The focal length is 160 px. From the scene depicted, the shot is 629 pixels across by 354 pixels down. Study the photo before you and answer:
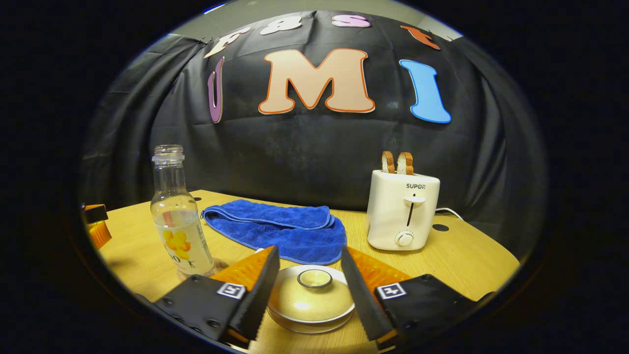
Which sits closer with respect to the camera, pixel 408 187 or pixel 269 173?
pixel 408 187

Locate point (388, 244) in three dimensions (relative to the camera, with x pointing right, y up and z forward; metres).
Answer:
(0.147, -0.142, 0.262)

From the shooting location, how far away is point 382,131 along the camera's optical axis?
0.44 meters

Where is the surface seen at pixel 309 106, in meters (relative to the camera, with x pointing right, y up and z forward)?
(-0.015, 0.276, 0.456)

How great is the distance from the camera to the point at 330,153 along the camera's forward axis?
0.49 m

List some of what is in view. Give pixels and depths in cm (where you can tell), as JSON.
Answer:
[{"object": "bottle", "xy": [177, 221]}, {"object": "white toaster", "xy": [403, 211], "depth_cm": 24.7}, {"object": "folded blue towel", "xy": [280, 228], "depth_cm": 34.9}, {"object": "teacup lid", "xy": [310, 290], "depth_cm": 10.2}]

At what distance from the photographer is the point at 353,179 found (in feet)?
1.65

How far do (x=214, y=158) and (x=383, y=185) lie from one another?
658 mm

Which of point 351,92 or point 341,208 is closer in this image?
point 351,92

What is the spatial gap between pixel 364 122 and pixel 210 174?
68.4cm

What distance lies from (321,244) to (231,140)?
1.761ft

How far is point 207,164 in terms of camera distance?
1.972ft

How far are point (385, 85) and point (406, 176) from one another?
396 mm

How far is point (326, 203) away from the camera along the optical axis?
550mm

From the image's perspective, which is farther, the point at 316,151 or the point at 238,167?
the point at 238,167

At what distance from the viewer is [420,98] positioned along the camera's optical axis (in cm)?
37.6

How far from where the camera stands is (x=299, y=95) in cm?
44.8

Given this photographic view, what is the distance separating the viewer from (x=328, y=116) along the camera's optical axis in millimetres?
459
